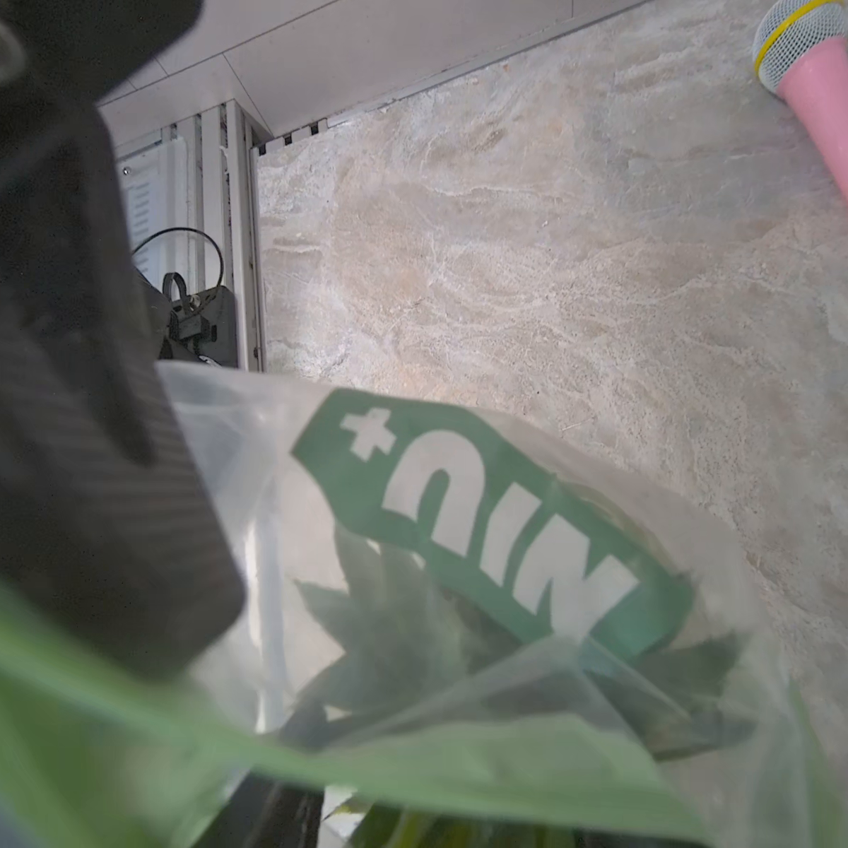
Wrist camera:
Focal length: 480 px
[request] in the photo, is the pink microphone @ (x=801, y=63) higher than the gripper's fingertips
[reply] yes
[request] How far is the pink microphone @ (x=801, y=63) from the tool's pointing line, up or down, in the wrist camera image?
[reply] 162 millimeters up
